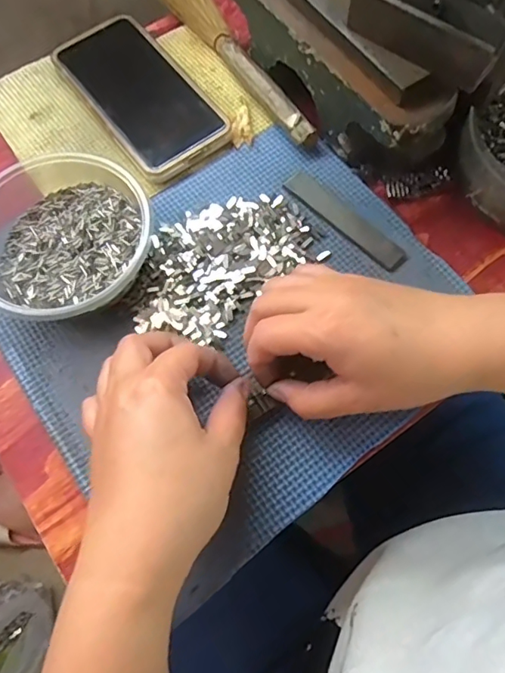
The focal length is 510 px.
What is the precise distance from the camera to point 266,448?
302 millimetres

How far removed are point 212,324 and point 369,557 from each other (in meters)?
0.209

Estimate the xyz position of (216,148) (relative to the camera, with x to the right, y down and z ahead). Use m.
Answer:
(-0.027, -0.141, 0.380)

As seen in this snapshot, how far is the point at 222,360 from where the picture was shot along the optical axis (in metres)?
0.286

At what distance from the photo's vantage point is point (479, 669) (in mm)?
194

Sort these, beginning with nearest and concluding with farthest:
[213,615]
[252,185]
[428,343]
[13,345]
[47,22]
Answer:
[428,343] < [13,345] < [252,185] < [213,615] < [47,22]

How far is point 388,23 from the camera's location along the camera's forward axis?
0.985 ft

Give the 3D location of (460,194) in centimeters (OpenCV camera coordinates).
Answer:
(15.5, -10.6, 37.7)

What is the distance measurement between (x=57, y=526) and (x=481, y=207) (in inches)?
13.94

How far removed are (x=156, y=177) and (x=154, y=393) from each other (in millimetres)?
201

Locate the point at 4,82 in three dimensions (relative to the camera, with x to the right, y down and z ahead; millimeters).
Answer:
(-204, -209, 418)

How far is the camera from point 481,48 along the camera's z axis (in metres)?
0.276

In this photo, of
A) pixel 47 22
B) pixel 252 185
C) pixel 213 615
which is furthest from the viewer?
pixel 47 22

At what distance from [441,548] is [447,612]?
0.285 ft

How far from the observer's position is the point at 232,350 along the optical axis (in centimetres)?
32.5

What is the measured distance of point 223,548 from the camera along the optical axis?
282mm

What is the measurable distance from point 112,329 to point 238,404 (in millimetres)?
115

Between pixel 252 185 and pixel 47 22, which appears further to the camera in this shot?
pixel 47 22

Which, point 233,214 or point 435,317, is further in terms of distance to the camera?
point 233,214

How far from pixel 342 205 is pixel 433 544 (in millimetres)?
250

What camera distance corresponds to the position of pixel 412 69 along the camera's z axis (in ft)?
1.004

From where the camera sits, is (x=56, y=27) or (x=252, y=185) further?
(x=56, y=27)

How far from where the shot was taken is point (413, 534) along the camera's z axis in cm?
37.7
